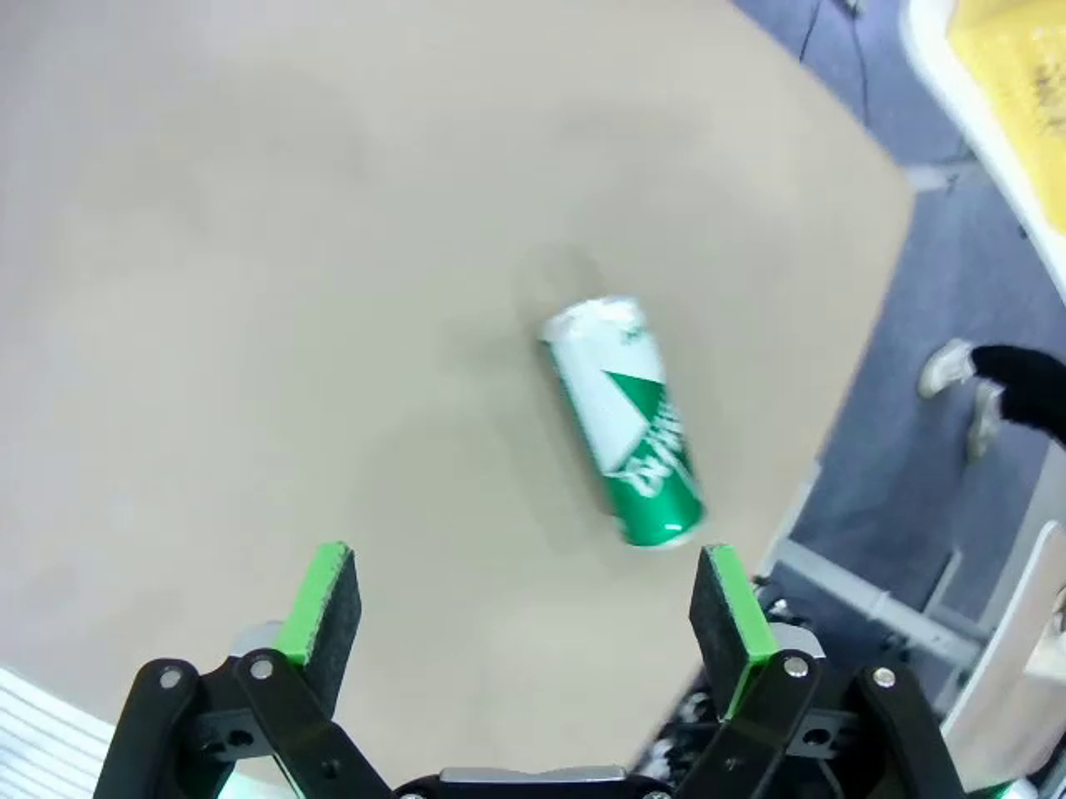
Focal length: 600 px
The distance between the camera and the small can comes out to 298 millimeters.
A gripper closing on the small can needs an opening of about 48 millimeters.
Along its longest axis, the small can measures 141 millimeters.
